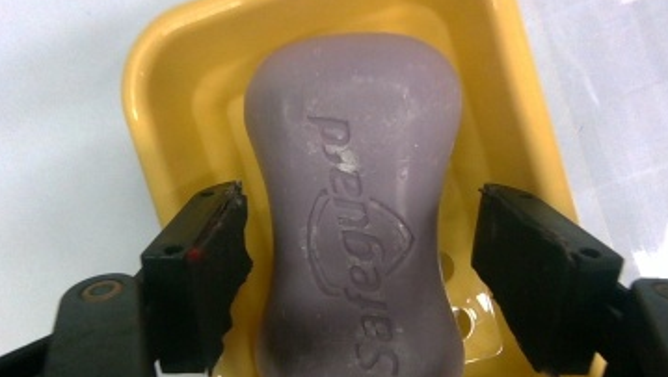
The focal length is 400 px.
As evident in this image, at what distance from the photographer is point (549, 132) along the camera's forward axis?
88mm

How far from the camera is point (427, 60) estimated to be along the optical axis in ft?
0.26

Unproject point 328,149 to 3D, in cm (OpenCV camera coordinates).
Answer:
(-0.1, -0.7, 7.7)

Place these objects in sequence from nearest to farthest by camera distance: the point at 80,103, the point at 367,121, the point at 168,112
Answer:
the point at 367,121, the point at 168,112, the point at 80,103

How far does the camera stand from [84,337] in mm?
52

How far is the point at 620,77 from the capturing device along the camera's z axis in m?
0.12

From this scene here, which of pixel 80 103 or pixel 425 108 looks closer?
pixel 425 108

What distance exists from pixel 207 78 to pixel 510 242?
85 millimetres

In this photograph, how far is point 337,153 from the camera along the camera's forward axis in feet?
0.25

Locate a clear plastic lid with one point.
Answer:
(637, 95)

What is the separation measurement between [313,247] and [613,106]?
100 millimetres

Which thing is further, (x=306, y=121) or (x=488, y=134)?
(x=488, y=134)

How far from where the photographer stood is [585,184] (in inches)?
4.73

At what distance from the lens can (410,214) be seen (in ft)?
0.26

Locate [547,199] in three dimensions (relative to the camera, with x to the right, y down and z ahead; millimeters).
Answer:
(44, 2, 84)

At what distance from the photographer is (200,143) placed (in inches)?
4.31

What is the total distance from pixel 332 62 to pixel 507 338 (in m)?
0.09

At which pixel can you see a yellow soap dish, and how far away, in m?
(157, 78), 0.094 m

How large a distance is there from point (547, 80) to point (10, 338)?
19.5 cm
